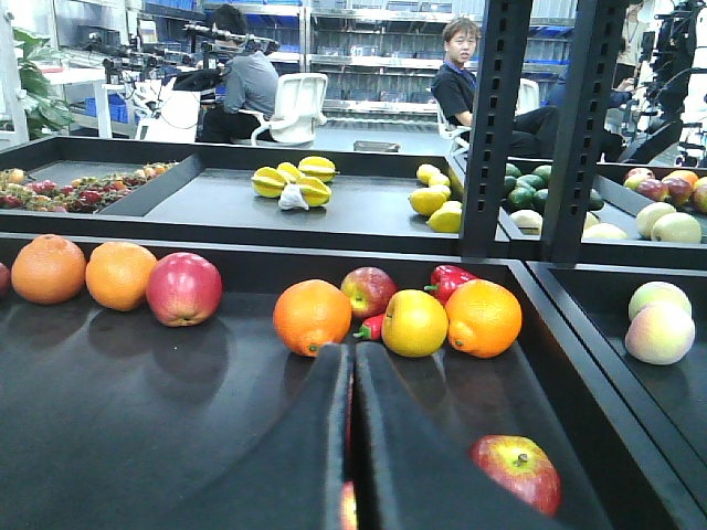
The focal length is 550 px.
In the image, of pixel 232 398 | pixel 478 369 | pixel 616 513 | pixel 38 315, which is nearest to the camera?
pixel 616 513

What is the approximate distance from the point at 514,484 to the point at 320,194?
93.2 centimetres

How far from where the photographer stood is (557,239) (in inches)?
32.92

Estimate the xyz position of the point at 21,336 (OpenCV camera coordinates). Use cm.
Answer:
(-41.9, 11.5, 70.9)

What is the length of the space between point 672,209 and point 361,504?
122.4 cm

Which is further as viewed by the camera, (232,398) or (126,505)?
(232,398)

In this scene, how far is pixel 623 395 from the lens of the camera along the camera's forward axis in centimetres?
51.7

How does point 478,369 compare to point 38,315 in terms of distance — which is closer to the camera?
point 478,369

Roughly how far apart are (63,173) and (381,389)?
1.63 meters

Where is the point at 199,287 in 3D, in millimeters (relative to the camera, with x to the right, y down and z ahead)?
(-195, 54, 716)

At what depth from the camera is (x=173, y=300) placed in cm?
70.9

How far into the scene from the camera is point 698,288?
2.650 ft

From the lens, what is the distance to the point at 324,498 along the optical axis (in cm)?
6.4

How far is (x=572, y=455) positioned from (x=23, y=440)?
0.52 m

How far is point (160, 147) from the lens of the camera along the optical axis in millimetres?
1609

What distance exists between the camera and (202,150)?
161.8 cm

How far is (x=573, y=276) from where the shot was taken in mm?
820

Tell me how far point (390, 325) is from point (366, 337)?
0.176 feet

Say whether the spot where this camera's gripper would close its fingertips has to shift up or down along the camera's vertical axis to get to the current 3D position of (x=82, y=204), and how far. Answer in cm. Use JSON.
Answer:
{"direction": "up", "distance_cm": 12.0}

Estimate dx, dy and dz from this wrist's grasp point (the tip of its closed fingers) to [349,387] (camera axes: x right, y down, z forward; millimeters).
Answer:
(0, -4, -21)

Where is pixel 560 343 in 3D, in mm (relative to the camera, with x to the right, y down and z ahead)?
(231, 107, 601)

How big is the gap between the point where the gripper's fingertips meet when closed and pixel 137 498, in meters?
0.43

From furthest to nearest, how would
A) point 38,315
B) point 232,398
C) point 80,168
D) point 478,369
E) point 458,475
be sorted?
point 80,168
point 38,315
point 478,369
point 232,398
point 458,475

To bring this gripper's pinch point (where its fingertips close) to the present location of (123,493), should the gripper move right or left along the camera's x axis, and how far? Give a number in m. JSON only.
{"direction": "left", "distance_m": 0.191}

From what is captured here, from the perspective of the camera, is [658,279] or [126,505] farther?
[658,279]

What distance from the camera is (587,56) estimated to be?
0.75 meters

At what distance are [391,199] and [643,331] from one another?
2.595ft
